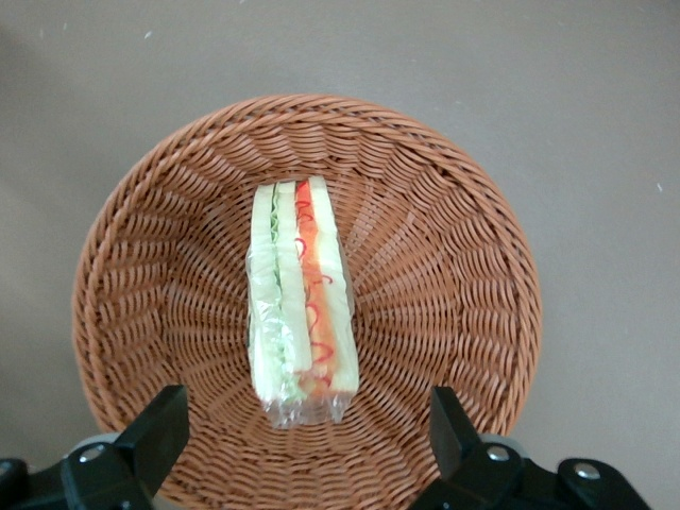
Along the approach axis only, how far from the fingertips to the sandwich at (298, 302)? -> 47 mm
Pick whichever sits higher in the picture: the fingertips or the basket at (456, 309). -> the basket at (456, 309)
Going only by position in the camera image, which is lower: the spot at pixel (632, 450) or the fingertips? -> the spot at pixel (632, 450)
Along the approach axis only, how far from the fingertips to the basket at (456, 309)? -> 138 mm
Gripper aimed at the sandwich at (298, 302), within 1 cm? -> nope
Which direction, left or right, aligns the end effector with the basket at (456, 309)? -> right
